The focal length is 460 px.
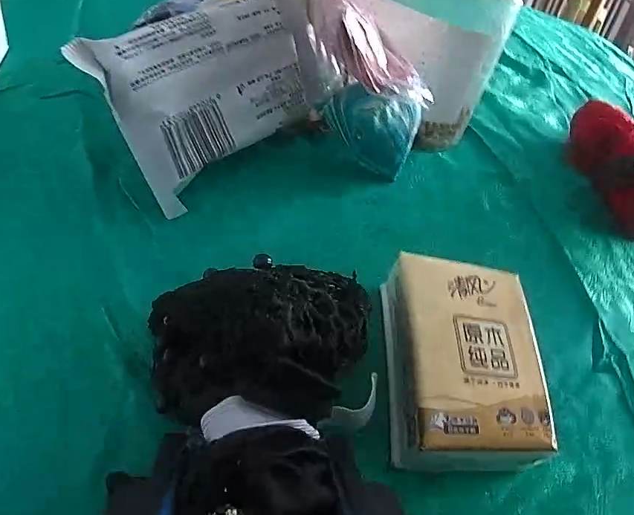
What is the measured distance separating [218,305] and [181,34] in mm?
119

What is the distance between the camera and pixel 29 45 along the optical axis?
278mm

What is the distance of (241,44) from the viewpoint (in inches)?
7.49

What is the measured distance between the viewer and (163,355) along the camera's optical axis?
0.127m

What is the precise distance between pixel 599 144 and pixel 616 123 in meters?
0.022

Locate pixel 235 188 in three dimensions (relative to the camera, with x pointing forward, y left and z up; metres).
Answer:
(0.204, 0.036, 0.032)

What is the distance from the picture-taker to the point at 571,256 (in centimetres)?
23.4

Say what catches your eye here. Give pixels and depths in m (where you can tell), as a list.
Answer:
- white snack bag (195,95): 0.180 m
- tissue pack (467,363): 0.142 m
- clear jar (441,43)

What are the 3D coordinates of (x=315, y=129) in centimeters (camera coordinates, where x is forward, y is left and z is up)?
(23.8, 0.0, 6.8)

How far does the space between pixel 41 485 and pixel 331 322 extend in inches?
4.08

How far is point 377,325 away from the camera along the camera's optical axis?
17.3 cm

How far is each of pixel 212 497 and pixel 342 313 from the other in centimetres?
7.0

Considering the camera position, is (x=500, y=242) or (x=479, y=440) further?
(x=500, y=242)

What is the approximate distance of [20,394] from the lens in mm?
125

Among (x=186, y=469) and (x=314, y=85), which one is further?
(x=314, y=85)

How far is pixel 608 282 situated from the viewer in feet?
0.755

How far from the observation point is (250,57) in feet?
0.640

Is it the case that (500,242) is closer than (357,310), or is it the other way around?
(357,310)
